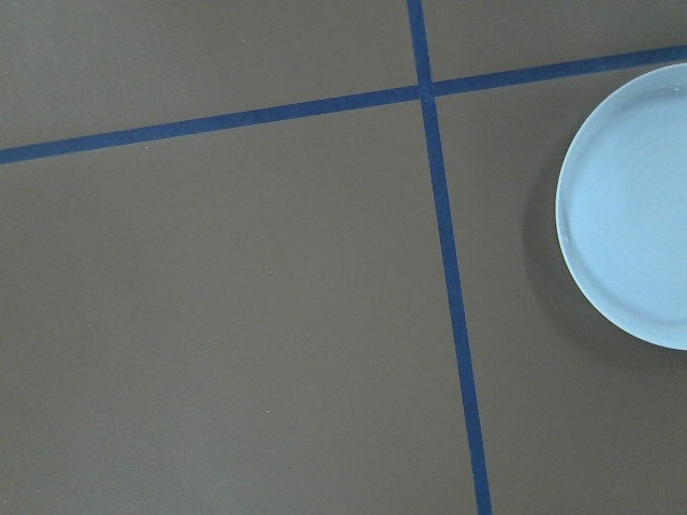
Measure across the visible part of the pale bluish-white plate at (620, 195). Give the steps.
Physical size ≈ 16.3 cm
Edges: (621, 87), (621, 327)
Size in the image = 327 - 87 = 240 px
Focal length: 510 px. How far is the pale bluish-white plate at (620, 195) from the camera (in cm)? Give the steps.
Depth = focal length * physical size / size in the image = 510 * 16.3 / 240 = 34.6 cm
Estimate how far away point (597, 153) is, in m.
0.346
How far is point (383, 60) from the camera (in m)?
0.355
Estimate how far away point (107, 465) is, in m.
0.373
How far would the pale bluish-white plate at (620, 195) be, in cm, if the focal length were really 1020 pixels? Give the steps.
Depth = focal length * physical size / size in the image = 1020 * 16.3 / 240 = 69.3 cm
